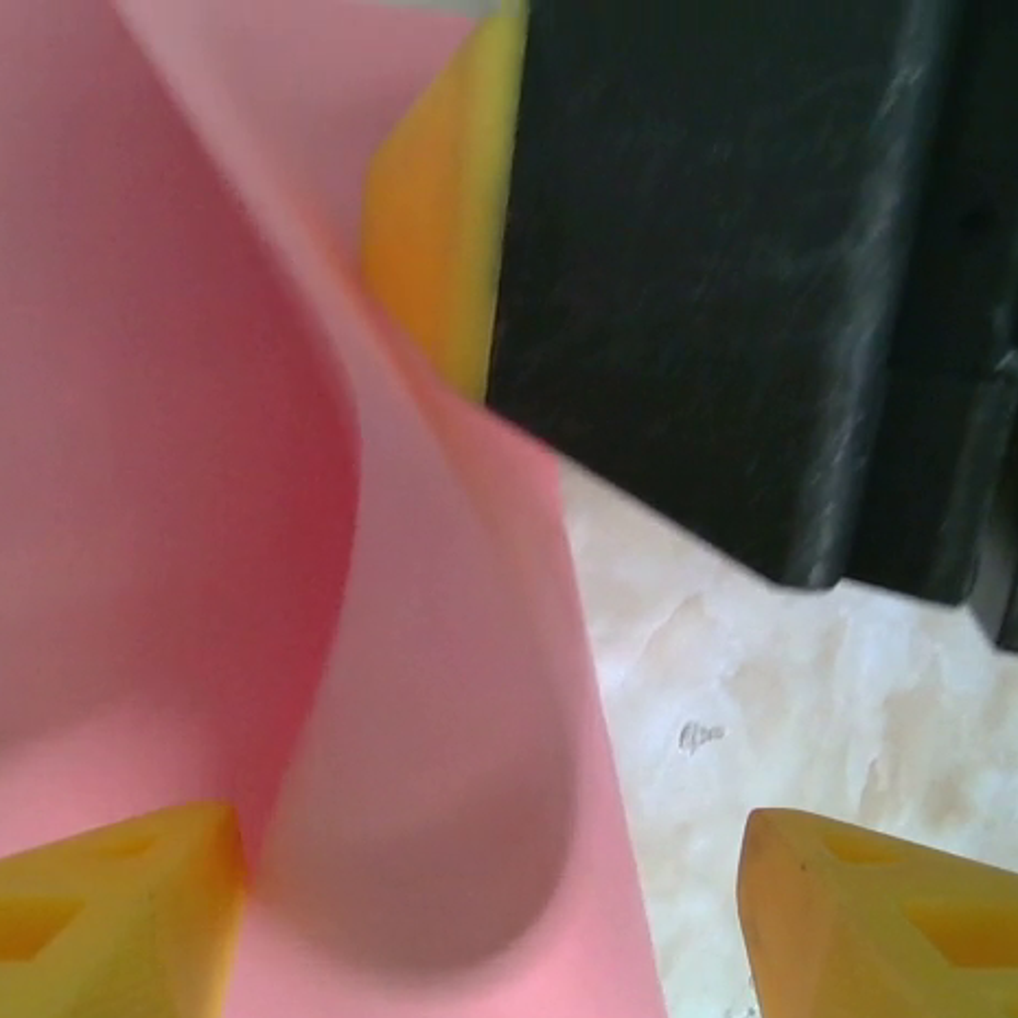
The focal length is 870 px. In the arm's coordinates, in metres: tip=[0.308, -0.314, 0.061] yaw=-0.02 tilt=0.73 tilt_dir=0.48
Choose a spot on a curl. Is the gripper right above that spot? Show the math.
Curl: pixel (447, 745)
Where the gripper would land: (304, 728)
Error right in the image ~ 0.025 m
Error up in the image ~ -0.008 m
Image right, in the arm's axes = (cos(yaw), sin(yaw)) = (cos(-0.02), sin(-0.02)) = (1.000, -0.020)
Image up, in the arm's axes = (-sin(yaw), cos(yaw)) = (0.020, 1.000)
Move = error right * image right + error up * image up = 0.025 * (1.000, -0.020) + (-0.008) * (0.020, 1.000) = (0.025, -0.009) m
Target = tip + move = (0.308, -0.314) + (0.025, -0.009) = (0.333, -0.323) m
Distance to move = sqrt(0.025**2 + (-0.009)**2) = 0.027 m
Lined up (within 0.02 m)? 0.027 >= 0.02, so no
